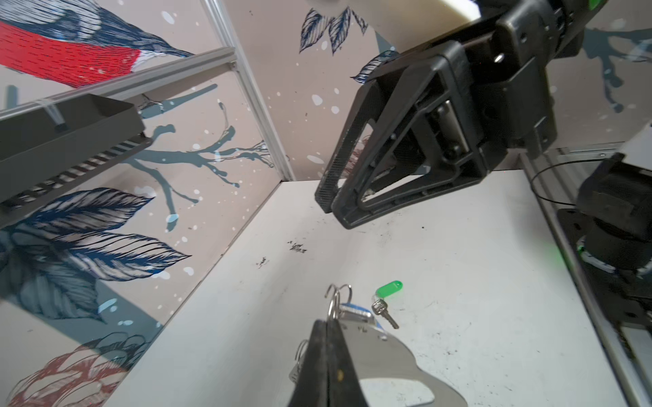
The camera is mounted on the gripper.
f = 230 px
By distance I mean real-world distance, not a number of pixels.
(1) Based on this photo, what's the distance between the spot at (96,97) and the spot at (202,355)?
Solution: Close to 46.1 cm.
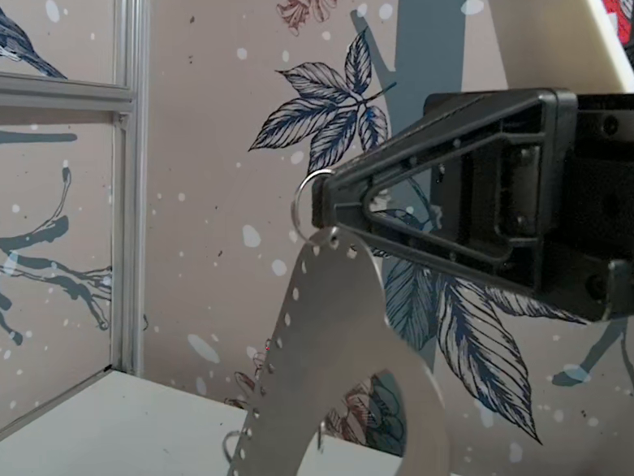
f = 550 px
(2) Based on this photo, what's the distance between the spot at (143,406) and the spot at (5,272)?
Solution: Close to 25.9 cm.
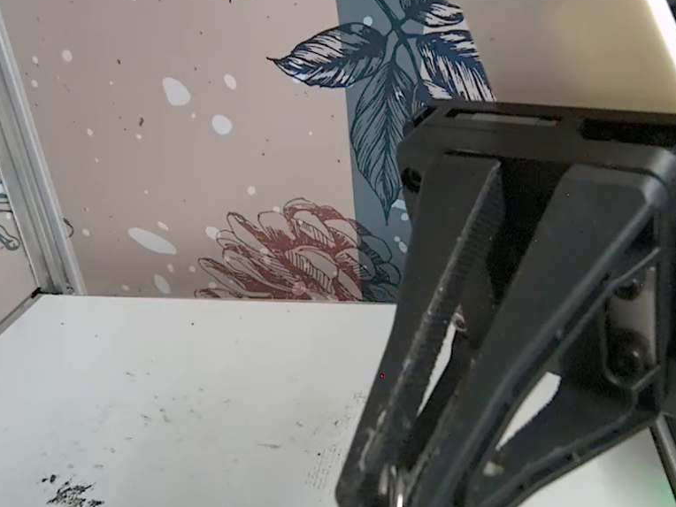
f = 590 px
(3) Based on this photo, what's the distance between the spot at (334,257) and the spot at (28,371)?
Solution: Close to 36.0 cm.
